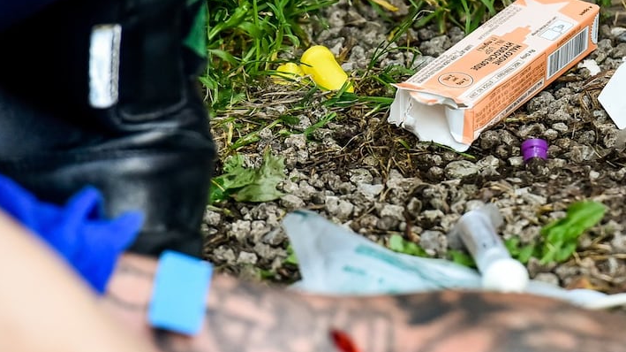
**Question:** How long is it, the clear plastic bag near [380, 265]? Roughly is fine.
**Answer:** around 0.2 m

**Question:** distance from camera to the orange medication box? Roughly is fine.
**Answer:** around 1.4 m

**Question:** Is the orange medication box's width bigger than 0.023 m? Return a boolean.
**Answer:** true

